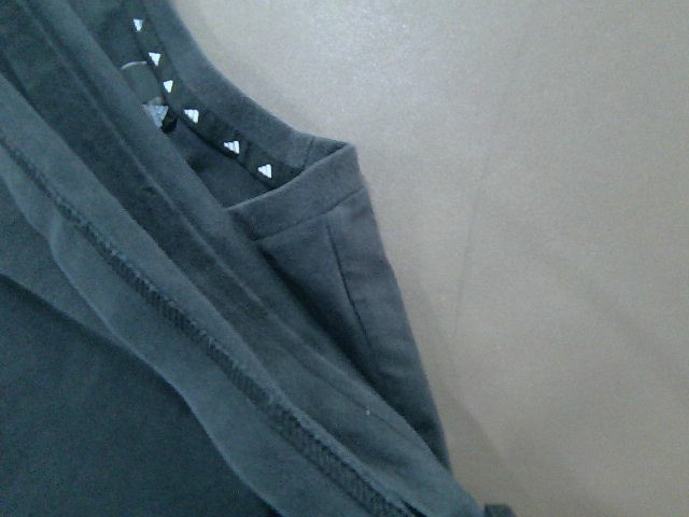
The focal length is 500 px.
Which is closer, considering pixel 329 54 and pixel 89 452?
pixel 89 452

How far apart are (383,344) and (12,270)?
140 mm

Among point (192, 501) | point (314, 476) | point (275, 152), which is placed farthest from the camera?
point (275, 152)

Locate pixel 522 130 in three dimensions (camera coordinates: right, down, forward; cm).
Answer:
(6.4, -4.5, 17.9)

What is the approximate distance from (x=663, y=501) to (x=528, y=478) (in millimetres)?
40

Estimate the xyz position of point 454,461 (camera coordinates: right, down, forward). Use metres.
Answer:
(0.036, 0.067, 0.163)

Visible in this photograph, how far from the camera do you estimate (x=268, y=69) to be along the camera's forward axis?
7.99 inches

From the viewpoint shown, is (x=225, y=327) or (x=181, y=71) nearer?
(x=225, y=327)

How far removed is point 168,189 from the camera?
18.3cm

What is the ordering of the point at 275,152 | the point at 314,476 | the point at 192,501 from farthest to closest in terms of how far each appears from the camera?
the point at 275,152 > the point at 192,501 > the point at 314,476

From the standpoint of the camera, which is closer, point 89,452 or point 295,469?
point 295,469

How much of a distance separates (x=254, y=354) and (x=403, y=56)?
12.5 centimetres

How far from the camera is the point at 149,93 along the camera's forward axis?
20.7cm

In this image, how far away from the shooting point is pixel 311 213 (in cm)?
17.5

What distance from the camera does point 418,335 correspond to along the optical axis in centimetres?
17.3

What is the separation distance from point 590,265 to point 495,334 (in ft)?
0.128

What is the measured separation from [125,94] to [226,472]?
5.86 inches

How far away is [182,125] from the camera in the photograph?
0.202 metres

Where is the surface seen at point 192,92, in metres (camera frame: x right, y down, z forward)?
(-0.062, -0.067, 0.201)

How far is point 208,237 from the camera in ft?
0.582

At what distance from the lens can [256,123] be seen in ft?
0.632

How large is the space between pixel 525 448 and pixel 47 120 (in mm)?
208

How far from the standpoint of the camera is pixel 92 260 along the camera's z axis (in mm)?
167
